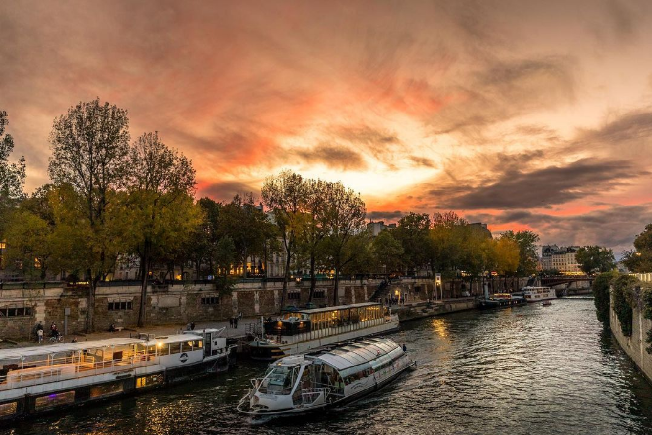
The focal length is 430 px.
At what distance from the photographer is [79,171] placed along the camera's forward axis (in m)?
49.2

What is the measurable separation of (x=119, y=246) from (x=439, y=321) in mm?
56213

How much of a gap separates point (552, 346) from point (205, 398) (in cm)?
4062

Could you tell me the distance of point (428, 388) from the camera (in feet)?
114

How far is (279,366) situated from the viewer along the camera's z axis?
30.8 metres

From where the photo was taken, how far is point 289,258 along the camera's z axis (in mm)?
69500

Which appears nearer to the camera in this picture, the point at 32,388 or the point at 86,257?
the point at 32,388

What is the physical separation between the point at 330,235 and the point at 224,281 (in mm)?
21223

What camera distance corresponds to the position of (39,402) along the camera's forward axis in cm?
2897

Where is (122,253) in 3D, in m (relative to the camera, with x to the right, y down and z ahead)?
(-25.45, 4.52, 53.31)

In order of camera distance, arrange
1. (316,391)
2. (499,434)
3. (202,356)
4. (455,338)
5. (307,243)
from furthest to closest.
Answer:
(307,243)
(455,338)
(202,356)
(316,391)
(499,434)

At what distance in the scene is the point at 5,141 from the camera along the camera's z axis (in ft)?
136

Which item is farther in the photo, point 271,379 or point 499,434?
point 271,379

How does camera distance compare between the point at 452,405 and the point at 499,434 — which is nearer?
the point at 499,434

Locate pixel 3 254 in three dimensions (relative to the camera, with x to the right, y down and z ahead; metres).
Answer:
(-47.96, 5.45, 63.44)

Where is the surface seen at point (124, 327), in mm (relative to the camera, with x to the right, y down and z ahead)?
(-26105, 14274, 55344)

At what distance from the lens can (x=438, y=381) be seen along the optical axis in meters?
36.8

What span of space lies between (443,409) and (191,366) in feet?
71.9

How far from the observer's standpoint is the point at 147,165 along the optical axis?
53781 mm

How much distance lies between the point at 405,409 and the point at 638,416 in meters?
14.7

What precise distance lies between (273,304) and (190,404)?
44190mm

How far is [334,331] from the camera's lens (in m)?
52.0

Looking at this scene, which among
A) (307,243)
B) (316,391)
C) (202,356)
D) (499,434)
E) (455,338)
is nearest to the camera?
(499,434)
